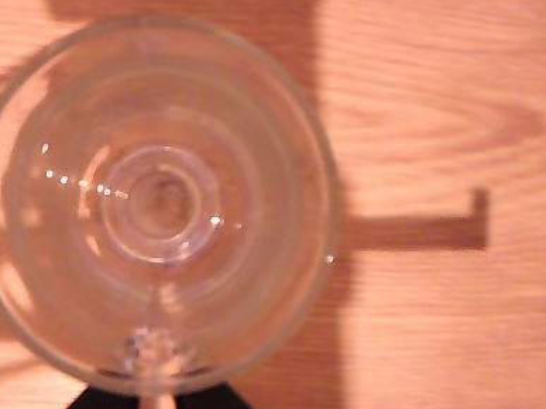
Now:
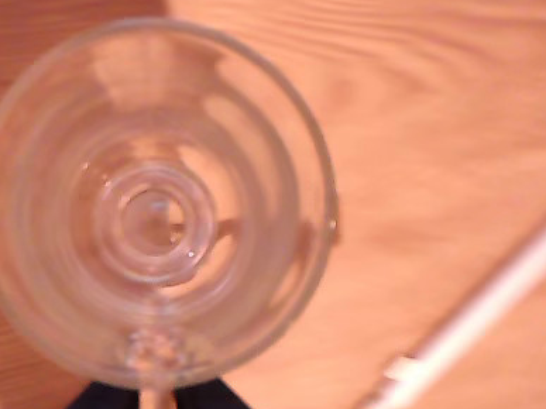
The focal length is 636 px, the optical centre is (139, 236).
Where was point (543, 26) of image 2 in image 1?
out of view
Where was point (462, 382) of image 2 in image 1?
out of view
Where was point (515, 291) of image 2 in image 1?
out of view
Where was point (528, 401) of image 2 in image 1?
out of view
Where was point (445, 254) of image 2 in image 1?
out of view
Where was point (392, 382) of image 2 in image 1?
out of view
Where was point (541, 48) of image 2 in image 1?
out of view
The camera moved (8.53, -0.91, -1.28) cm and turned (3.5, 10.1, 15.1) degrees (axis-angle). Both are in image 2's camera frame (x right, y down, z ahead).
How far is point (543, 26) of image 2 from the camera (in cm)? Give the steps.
Same point in image 1: out of view, so can't triangulate
Depth by eye: about 26.4 cm
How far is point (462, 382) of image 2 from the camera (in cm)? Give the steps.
Same point in image 1: out of view, so can't triangulate
Depth by eye: about 25.5 cm
